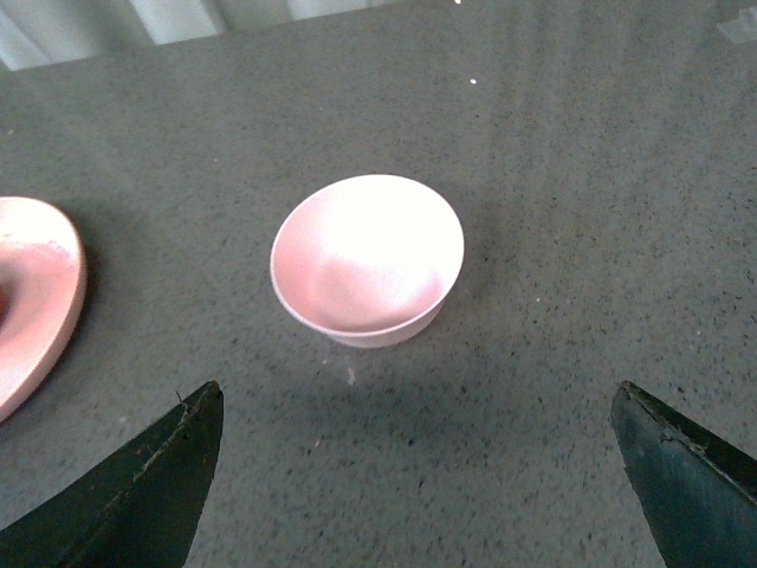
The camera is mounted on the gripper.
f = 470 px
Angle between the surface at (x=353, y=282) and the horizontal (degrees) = 2
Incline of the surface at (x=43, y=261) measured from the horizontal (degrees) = 9
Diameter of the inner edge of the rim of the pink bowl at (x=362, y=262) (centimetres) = 11
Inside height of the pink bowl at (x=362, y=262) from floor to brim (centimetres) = 4
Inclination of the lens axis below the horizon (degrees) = 56
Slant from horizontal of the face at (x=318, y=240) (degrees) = 64
